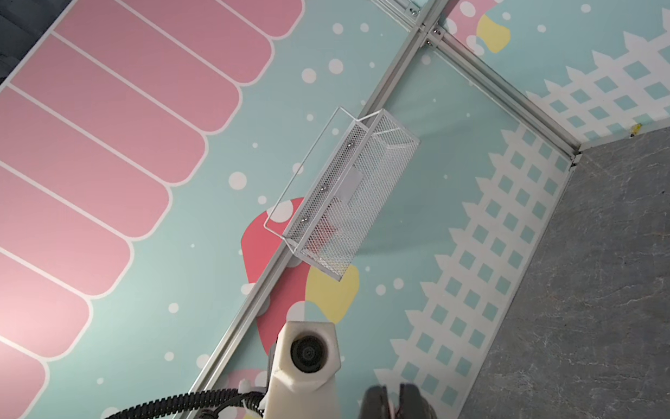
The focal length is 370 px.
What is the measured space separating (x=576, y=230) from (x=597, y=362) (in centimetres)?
23.8

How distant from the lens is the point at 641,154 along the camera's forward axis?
531 millimetres

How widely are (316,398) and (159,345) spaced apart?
1.847 ft

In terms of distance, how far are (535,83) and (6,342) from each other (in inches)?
39.57

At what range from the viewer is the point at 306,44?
2.391ft

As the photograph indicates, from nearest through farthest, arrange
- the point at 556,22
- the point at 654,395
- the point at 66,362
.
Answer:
1. the point at 654,395
2. the point at 556,22
3. the point at 66,362

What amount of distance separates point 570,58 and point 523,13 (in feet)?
0.373

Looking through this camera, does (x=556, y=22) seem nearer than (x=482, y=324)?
Yes

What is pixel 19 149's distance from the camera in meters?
0.679

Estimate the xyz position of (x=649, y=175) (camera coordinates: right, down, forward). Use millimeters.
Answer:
(489, -49, 492)

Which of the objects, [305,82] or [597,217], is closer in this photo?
[597,217]

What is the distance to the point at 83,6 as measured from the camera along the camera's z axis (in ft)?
2.297

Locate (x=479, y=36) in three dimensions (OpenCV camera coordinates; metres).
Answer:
(0.290, -0.323, 0.681)

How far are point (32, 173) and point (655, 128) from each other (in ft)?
3.439

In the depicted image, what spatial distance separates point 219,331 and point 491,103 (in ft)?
2.271

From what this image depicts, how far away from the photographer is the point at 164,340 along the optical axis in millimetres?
680

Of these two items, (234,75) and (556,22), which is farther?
(234,75)

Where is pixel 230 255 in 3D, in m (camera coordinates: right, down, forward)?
(-0.179, 0.076, 0.696)

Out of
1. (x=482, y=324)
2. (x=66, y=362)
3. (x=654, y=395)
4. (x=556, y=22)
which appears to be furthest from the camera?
(x=482, y=324)

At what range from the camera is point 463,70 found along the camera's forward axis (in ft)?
2.434

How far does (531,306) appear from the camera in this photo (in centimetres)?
60.1

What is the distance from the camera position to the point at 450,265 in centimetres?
73.2

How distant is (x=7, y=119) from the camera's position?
0.680 metres
